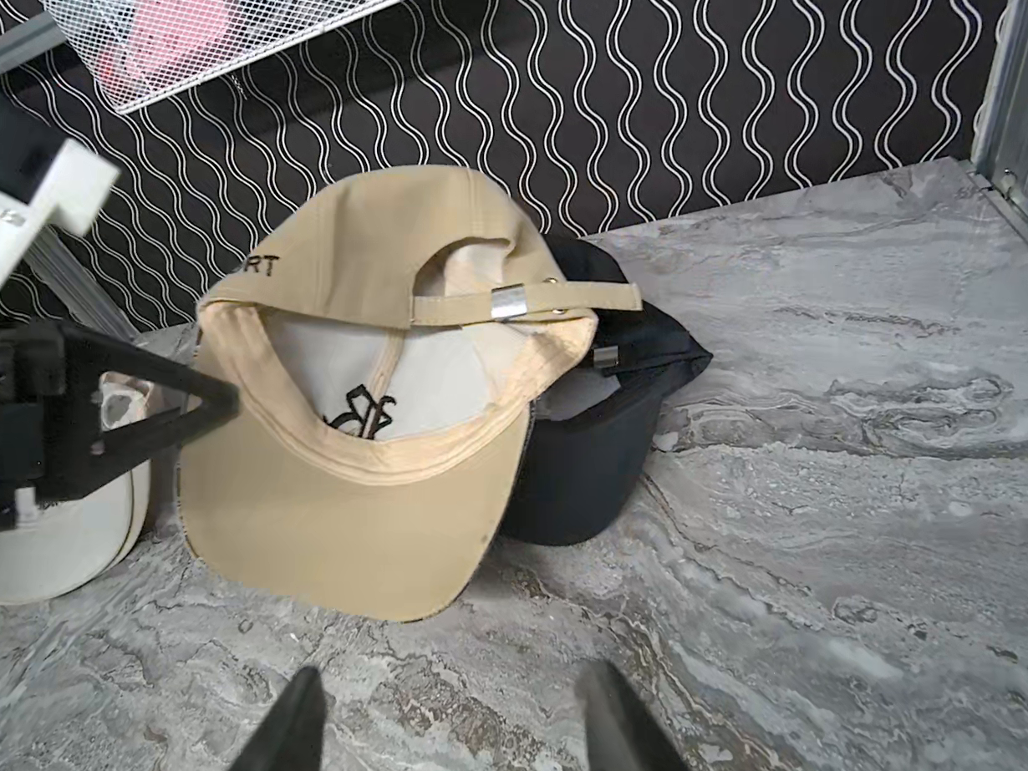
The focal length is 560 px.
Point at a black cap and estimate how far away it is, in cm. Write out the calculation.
Pixel: (593, 441)
Endpoints: (530, 540), (665, 313)
Apparent size = √((665 - 530)² + (540 - 313)²) = 264 px
Real size ≈ 20.8 cm
Depth = focal length · real size / apparent size = 560 · 20.8 / 264 = 44.1 cm
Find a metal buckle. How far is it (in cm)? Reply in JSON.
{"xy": [511, 302], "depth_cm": 36.9}
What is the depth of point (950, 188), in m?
0.55
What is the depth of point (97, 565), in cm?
57.0
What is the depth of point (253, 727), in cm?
40.7
